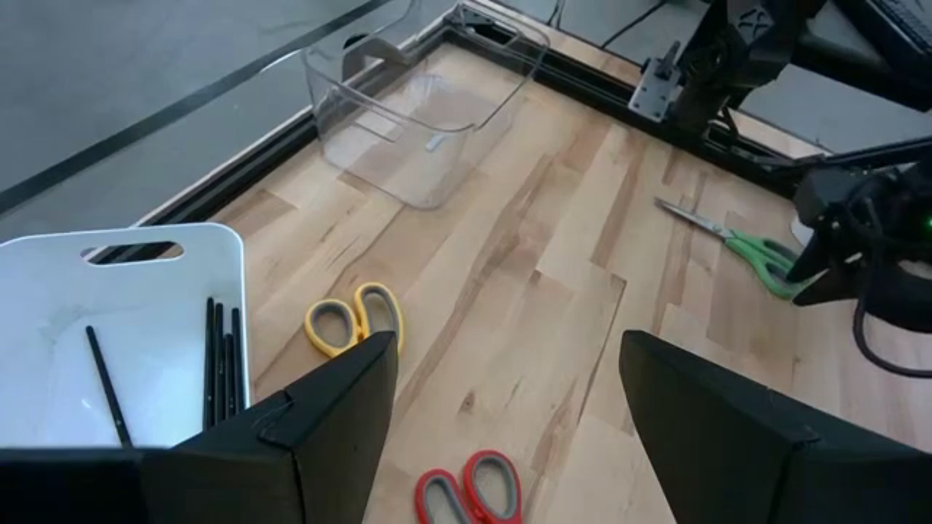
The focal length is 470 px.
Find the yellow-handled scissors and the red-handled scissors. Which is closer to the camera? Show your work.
Yellow-handled scissors: at (376, 318), depth ≈ 38.9 cm
Red-handled scissors: at (474, 501), depth ≈ 31.1 cm
Compare the depths: 31.1 < 38.9
Closer: red-handled scissors
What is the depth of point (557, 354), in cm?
40.6
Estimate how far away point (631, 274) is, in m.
0.483
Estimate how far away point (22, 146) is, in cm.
147.1
